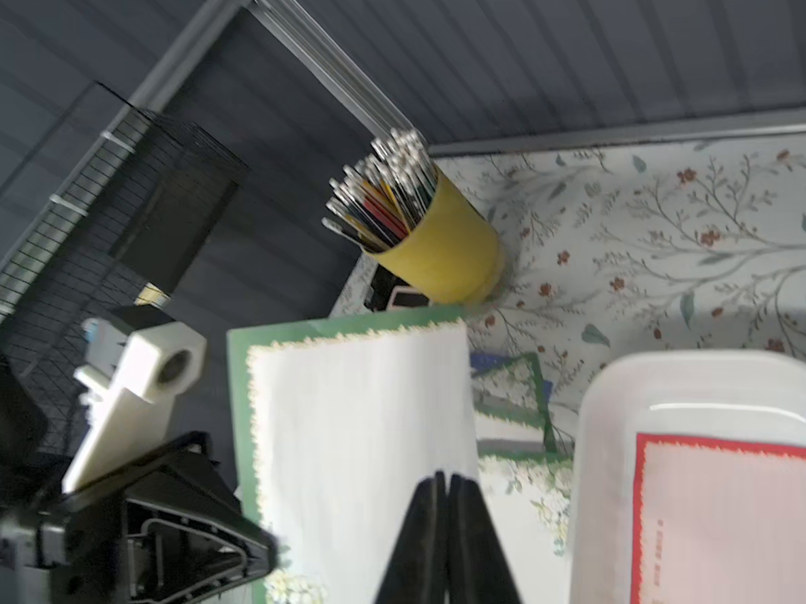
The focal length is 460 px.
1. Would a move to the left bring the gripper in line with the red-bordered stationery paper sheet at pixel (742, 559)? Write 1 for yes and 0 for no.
0
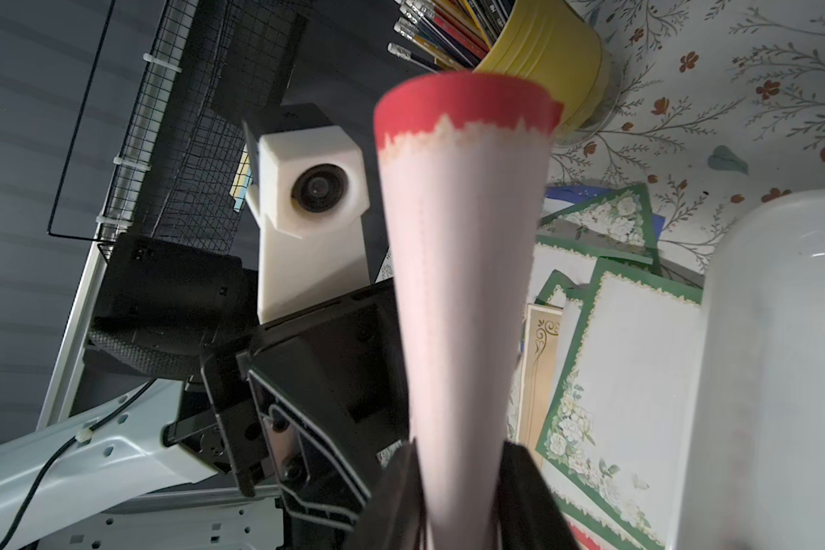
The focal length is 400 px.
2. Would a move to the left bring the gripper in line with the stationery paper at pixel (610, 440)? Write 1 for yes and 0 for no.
0
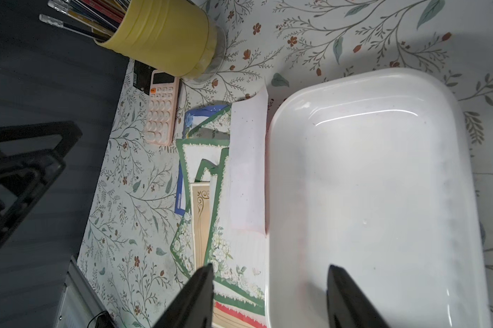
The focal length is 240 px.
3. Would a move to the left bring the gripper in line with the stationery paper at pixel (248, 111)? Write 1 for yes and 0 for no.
1
